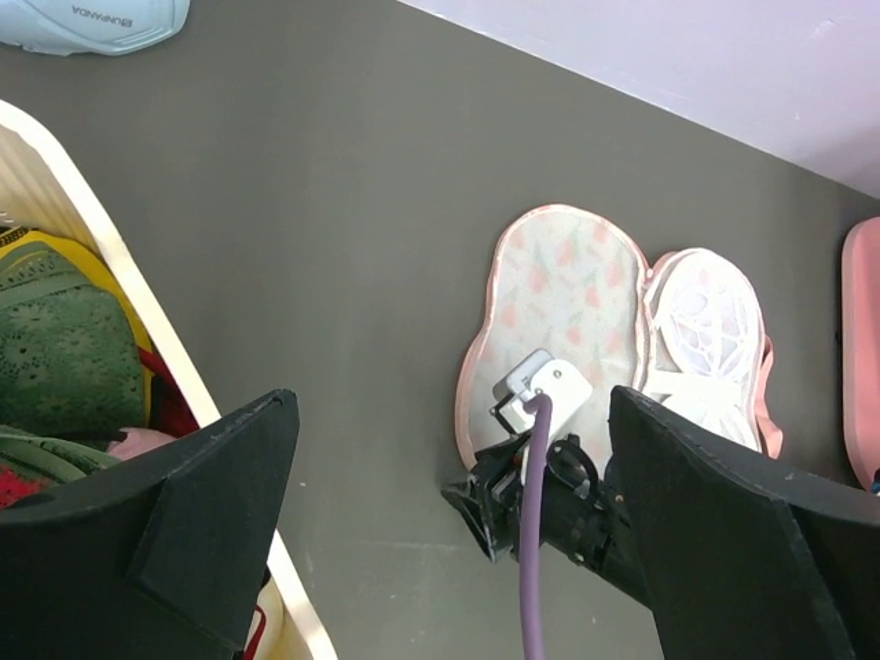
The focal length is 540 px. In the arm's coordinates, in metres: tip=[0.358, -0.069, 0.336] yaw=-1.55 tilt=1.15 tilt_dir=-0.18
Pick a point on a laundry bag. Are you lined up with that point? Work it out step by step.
Laundry bag: at (41, 171)
Going straight down, the gripper lands at: (300, 439)
Error right in the image: about -0.149 m
Error up in the image: about 0.116 m
Image right, in the arm's axes = (cos(yaw), sin(yaw)) = (cos(-1.55), sin(-1.55)) = (0.021, -1.000)
Image up, in the arm's axes = (-sin(yaw), cos(yaw)) = (1.000, 0.021)
Move = error right * image right + error up * image up = -0.149 * (0.021, -1.000) + 0.116 * (1.000, 0.021) = (0.113, 0.151) m
New position = tip + move = (0.358, -0.069) + (0.113, 0.151) = (0.471, 0.082) m
Distance to move = sqrt(0.113^2 + 0.151^2) = 0.189 m
Lined up (within 0.02 m)? 0.189 >= 0.02, so no
